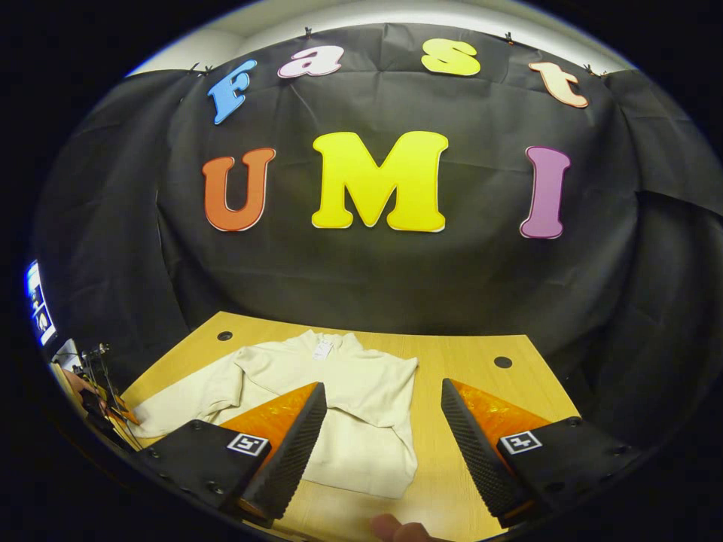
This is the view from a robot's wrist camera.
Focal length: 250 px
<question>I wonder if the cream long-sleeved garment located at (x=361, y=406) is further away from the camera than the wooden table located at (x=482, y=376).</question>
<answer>No.</answer>
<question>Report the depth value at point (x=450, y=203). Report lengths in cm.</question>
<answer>Somewhere near 57 cm.</answer>
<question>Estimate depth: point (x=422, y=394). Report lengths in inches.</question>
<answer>Roughly 19 in.</answer>
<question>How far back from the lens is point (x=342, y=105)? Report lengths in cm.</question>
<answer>54 cm, roughly.</answer>
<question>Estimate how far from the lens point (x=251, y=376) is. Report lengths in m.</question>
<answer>Somewhere near 0.51 m.</answer>
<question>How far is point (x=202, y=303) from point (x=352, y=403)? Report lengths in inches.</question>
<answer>Straight line: 33 in.</answer>
